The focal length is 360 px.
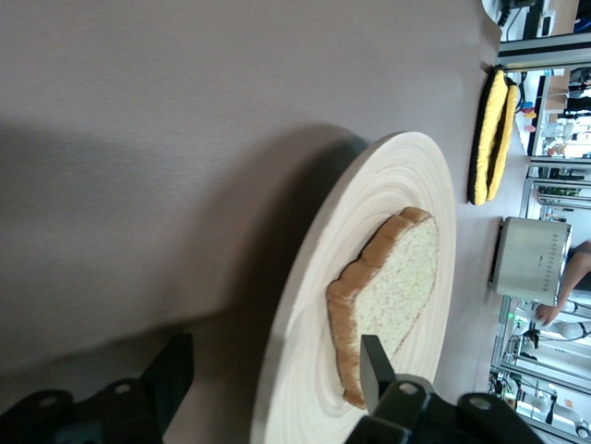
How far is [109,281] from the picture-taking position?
0.424ft

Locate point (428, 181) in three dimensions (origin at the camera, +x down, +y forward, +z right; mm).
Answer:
(-37, 297, 108)

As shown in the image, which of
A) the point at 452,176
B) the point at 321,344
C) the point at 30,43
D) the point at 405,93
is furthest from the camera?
the point at 452,176

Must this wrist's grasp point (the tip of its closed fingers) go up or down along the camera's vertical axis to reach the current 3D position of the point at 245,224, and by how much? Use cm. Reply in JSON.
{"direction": "up", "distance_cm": 6.3}

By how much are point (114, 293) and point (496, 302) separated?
5.216 feet

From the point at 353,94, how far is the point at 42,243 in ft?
0.689

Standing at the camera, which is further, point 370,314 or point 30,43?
point 370,314

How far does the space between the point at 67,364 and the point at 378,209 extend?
0.663ft

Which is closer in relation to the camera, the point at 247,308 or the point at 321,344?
the point at 247,308

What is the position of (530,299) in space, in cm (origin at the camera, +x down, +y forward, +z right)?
(21.8, 106.2, 69.4)

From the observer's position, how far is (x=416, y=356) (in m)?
0.361

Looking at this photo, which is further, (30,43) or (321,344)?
(321,344)

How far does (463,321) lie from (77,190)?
2.812ft

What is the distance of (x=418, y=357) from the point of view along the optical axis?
36.3cm

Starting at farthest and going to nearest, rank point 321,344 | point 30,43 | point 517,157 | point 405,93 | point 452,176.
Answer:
point 517,157 → point 452,176 → point 405,93 → point 321,344 → point 30,43

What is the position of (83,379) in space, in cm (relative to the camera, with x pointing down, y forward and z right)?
(5.5, 12.7, -7.7)

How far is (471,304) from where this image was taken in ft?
2.892

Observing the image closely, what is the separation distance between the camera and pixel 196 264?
0.527 feet

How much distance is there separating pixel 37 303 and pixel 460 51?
1.690 feet

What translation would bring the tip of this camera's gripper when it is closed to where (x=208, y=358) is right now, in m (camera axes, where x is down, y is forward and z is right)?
(0.003, 0.011, -0.034)

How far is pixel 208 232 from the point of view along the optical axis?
16.4cm

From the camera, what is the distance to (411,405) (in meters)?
0.104

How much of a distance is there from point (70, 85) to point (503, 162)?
2.384 feet

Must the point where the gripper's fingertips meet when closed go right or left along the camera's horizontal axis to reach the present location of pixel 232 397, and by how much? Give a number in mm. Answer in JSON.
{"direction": "left", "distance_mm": 26}

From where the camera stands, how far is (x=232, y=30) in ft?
0.515

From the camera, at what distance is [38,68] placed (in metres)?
0.103

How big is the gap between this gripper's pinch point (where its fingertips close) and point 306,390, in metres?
0.072
